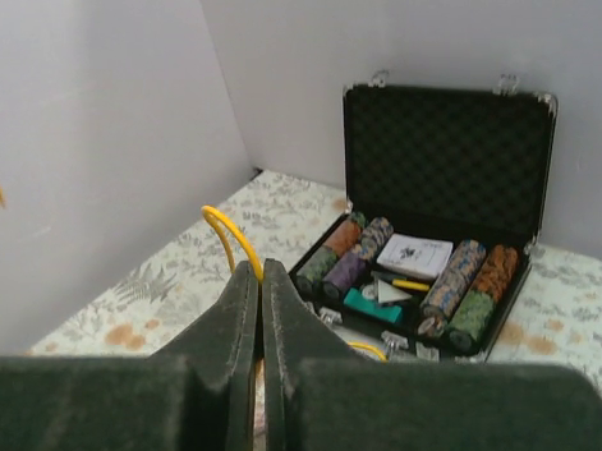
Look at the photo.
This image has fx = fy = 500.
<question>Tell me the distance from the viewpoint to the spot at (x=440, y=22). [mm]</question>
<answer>683</answer>
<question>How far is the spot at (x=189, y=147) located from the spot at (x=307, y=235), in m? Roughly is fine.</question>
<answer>0.32</answer>
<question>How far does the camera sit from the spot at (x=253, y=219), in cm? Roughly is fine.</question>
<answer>97</answer>
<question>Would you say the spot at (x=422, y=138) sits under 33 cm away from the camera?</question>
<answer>no</answer>
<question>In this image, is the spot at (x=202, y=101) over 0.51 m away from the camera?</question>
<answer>yes</answer>
